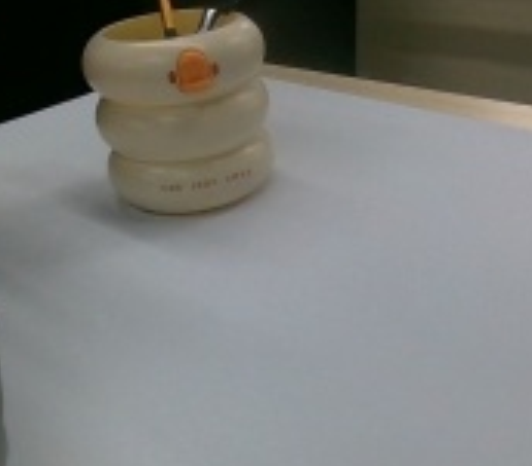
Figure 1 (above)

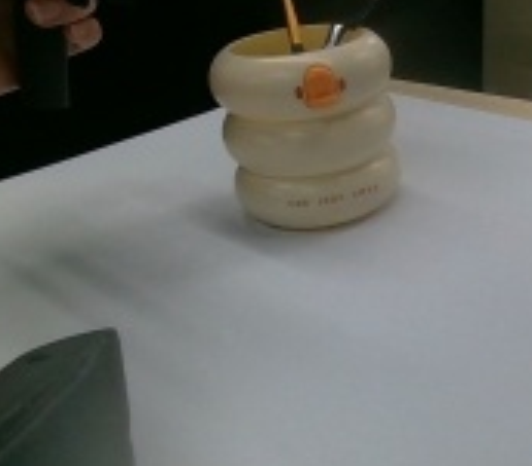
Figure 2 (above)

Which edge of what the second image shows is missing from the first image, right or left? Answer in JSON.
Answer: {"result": "left"}
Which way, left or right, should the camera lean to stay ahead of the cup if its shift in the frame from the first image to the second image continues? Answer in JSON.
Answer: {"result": "right"}
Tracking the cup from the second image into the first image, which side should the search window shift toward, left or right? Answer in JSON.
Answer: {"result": "left"}
